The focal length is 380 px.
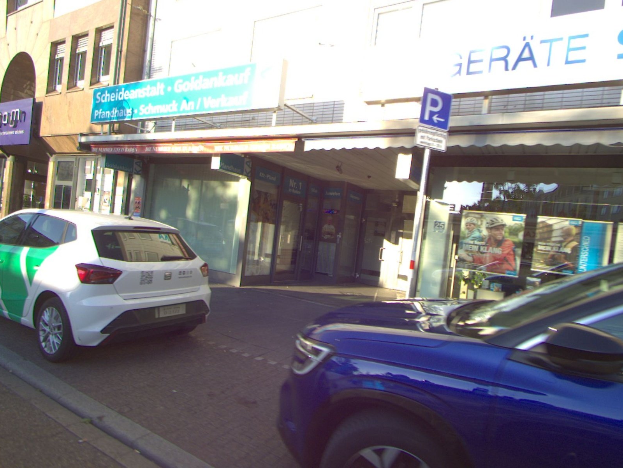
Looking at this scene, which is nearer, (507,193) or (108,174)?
(507,193)

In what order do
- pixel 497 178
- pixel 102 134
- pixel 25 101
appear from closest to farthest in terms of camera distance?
pixel 497 178, pixel 102 134, pixel 25 101

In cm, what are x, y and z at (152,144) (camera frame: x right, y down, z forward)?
(-359, -194, 880)

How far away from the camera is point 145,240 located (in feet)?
13.8

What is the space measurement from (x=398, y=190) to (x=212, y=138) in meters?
6.13

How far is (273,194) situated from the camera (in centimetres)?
988

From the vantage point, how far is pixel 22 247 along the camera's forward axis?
13.9 feet

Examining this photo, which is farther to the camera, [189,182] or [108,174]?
[108,174]

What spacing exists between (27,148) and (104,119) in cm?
939

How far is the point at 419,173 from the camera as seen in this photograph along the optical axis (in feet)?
20.8

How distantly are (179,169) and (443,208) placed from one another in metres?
8.80

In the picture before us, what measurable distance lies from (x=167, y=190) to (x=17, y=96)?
10.0 m

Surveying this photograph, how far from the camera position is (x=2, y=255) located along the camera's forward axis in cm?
432

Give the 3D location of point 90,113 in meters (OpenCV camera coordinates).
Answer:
(-6.63, -3.45, 11.71)

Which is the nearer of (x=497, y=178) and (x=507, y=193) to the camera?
(x=497, y=178)

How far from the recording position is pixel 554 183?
23.9 ft

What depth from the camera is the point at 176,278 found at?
427 centimetres

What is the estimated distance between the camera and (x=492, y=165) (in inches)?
247

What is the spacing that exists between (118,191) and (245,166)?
5272 mm

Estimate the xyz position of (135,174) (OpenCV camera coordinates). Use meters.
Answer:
(-4.92, -1.61, 10.88)

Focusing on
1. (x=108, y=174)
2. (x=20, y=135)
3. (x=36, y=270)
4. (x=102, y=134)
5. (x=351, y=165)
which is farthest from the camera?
(x=20, y=135)

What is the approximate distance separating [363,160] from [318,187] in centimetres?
363

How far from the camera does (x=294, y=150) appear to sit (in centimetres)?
673
